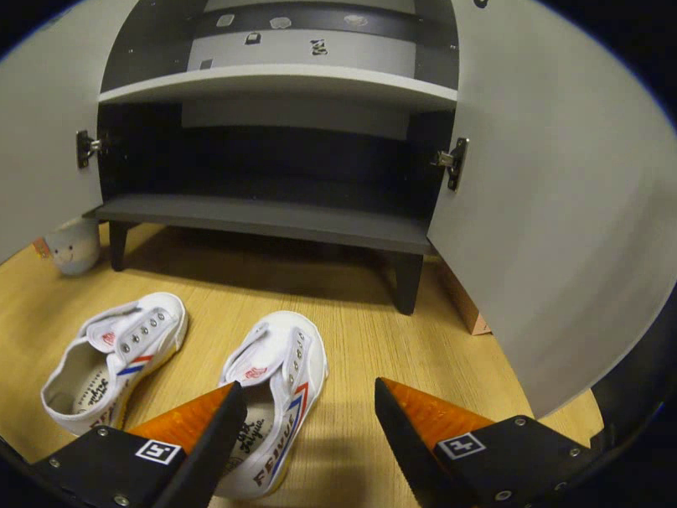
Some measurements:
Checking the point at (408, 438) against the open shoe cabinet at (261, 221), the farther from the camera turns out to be the open shoe cabinet at (261, 221).
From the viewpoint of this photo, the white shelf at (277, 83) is 261 mm away.
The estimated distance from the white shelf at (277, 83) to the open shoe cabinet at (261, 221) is 201 mm.
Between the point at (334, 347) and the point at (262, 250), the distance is 244 mm.
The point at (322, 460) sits 161 mm from the camera.
